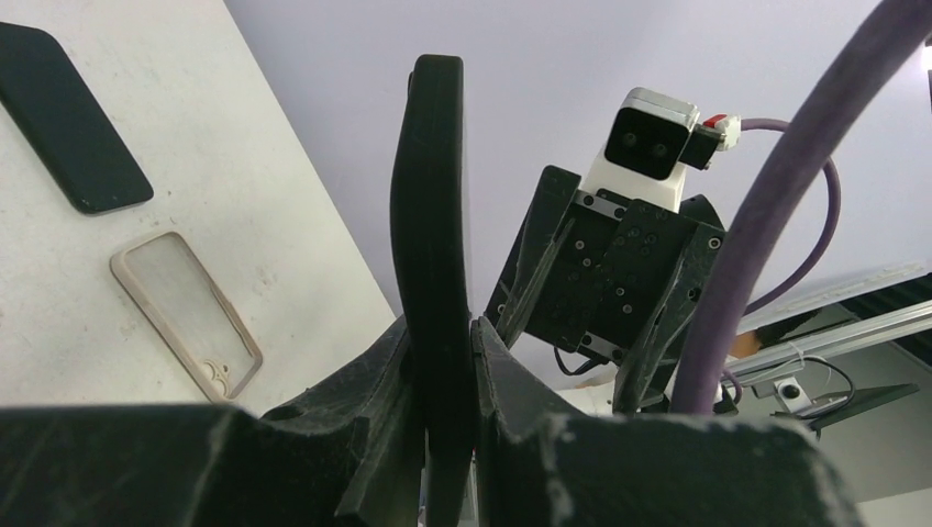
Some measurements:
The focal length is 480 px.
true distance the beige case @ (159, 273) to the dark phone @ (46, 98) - 14.8 cm.
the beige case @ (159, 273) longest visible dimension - 15.0 cm.
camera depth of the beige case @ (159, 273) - 39.0 cm.
